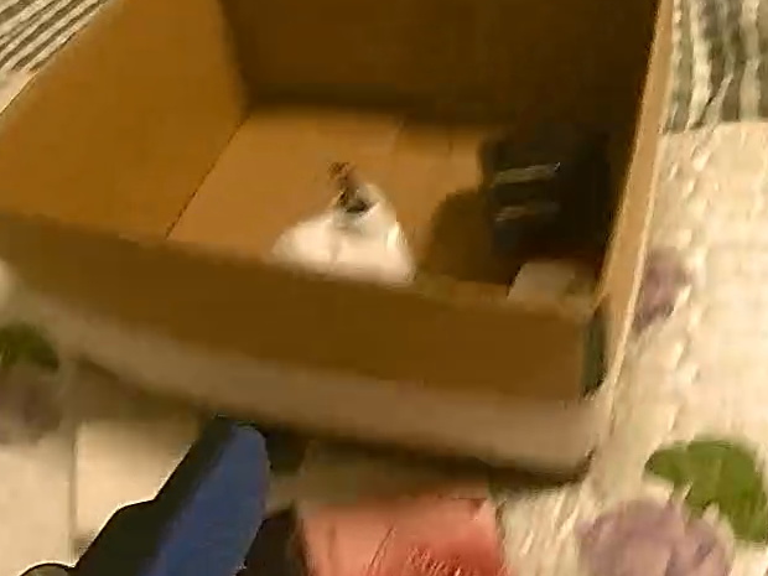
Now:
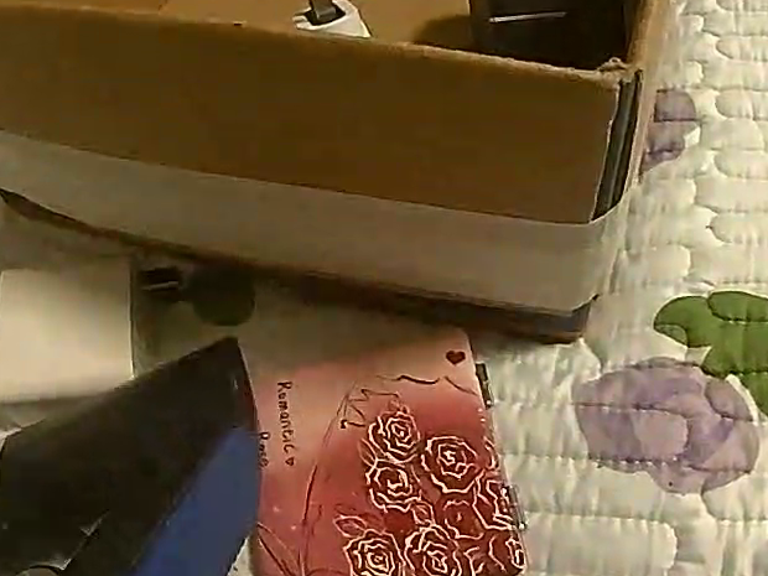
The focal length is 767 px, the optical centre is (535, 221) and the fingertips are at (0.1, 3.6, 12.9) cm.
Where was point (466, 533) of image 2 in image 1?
out of view
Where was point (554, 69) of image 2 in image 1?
[538, 302]
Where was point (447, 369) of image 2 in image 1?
[469, 513]
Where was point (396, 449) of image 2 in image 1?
out of view
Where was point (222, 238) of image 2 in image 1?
[273, 406]
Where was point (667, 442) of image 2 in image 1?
[651, 570]
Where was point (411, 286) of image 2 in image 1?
[434, 446]
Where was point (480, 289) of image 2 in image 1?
[492, 449]
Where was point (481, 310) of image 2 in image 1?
[494, 464]
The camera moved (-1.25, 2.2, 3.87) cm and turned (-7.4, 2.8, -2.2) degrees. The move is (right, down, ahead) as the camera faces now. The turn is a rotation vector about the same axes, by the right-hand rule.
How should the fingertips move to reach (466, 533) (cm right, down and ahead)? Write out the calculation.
Match in image 1: out of view, so can't triangulate
Depth by eye ~ 17.3 cm
Right of the camera ~ -1.7 cm
Down from the camera ~ 7.5 cm
From the fingertips = (right, down, depth) - fingertips = (-1.7, 7.5, 17.3) - (0.1, 3.6, 12.9) = (-1.8, 3.9, 4.4) cm
Between the fingers? no
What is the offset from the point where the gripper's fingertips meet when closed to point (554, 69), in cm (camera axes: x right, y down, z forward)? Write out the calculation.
Match in image 1: (538, 302)
Lens distortion: small
Corrected for the turn = (538, 302) rotated by (7.4, -2.8, 2.2) degrees = (499, 202)
Disparity in y = 202 - 69 = 133 px
Pixels from centre = 202 - 221 = -19 px
Depth = (focal length * move down - pixels from centre * move ahead) / disparity = (767 * 2.2 - (-19) * 3.87) / 133 = (1687.4 - (-73.53)) / 133 = 1760.93 / 133 = 13.2 cm
Right of the camera = (x - centre x) * depth / focal length = (554 - 535) * 13.2 / 767 = 0.3 cm
Down from the camera = (y - centre y) * depth / focal length = (69 - 221) * 13.2 / 767 = -2.6 cm
From the fingertips = (right, down, depth) - fingertips = (0.3, -2.6, 13.2) - (0.1, 3.6, 12.9) = (0.2, -6.2, 0.3) cm
Between the fingers? no
